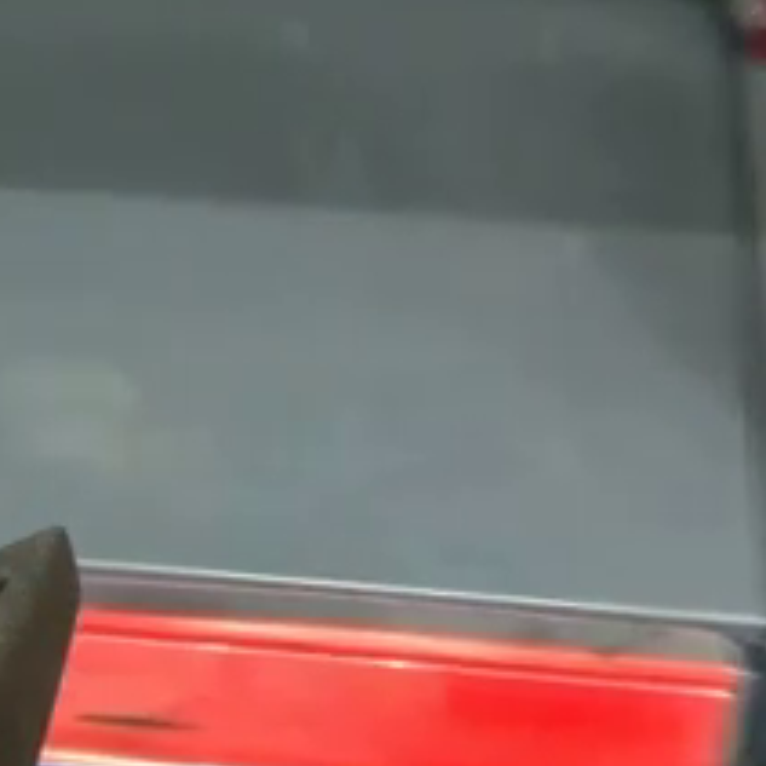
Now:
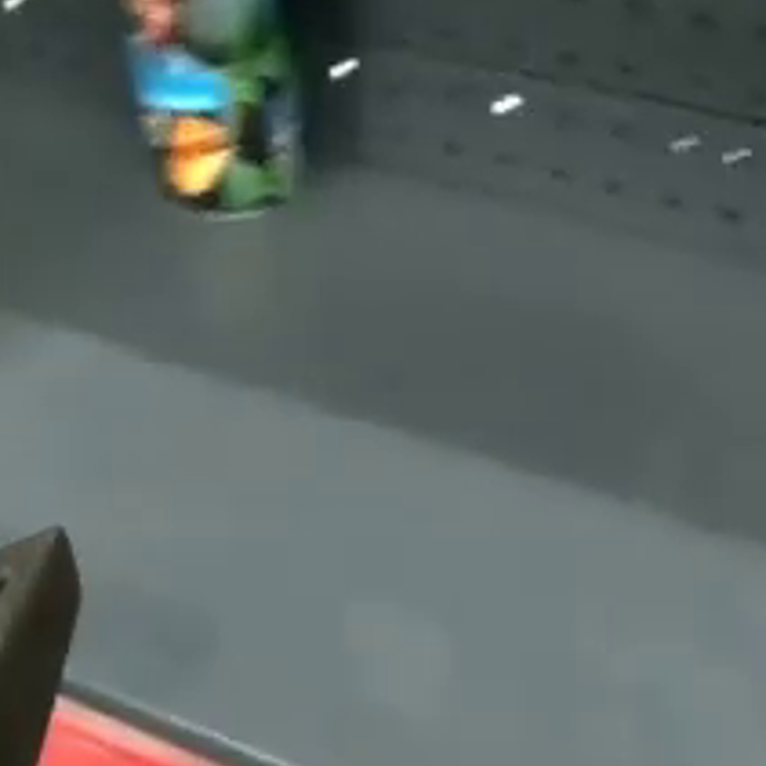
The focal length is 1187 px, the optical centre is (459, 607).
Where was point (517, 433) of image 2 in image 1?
[165, 166]
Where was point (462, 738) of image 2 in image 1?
[175, 475]
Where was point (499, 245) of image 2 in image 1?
[98, 0]
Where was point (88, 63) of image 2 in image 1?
out of view
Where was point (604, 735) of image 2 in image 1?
[349, 432]
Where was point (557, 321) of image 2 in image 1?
[185, 57]
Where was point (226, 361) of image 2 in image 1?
out of view
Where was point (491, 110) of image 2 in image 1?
out of view
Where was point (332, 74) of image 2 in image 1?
out of view
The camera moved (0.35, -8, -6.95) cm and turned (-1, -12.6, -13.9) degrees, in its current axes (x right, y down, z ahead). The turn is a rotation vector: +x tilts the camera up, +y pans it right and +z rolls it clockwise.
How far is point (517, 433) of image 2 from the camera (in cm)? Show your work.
Match in image 1: (165, 166)
Lens distortion: small
Corrected for the turn = (165, 166) rotated by (1, 12.6, 13.9) degrees = (543, 125)
Parallax in y = 125 - 433 = -308 px
Pixels from centre = 125 - 607 = -482 px
Depth = (focal length × move down - pixels from centre × move ahead) / parallax = (1187 × (-8) - (-482) × (-6.95)) / (-308) = (-9496 - 3349.9) / (-308) = -12845.9 / (-308) = 41.7 cm
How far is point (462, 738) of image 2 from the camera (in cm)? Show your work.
Match in image 1: (175, 475)
Lens distortion: small
Corrected for the turn = (175, 475) rotated by (1, 12.6, 13.9) degrees = (480, 426)
Parallax in y = 426 - 738 = -312 px
Pixels from centre = 426 - 607 = -181 px
Depth = (focal length × move down - pixels from centre × move ahead) / parallax = (1187 × (-8) - (-181) × (-6.95)) / (-312) = (-9496 - 1257.95) / (-312) = -10753.95 / (-312) = 34.5 cm
